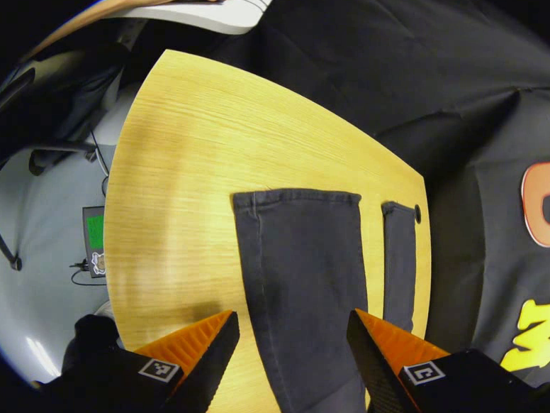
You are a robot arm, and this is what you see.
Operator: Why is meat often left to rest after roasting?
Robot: Resting lets the juices settle back into the meat, so less runs out when it is cut.
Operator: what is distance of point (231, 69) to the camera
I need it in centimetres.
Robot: That's 20.4cm.
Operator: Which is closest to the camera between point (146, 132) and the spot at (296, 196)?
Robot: Point (146, 132) is the nearer one.
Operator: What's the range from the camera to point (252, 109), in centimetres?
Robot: About 21.6cm from the camera.
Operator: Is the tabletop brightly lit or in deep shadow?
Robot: The tabletop is brightly lit.
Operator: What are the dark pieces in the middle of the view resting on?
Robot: A light wood-look tabletop.
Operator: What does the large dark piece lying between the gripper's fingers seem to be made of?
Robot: It seems to be made of fabric, perhaps denim.
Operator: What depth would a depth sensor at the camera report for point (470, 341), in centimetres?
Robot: Roughly 38.4cm.
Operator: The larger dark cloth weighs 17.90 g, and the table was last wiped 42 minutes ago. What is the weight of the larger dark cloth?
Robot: The larger dark cloth weighs 17.90 g.
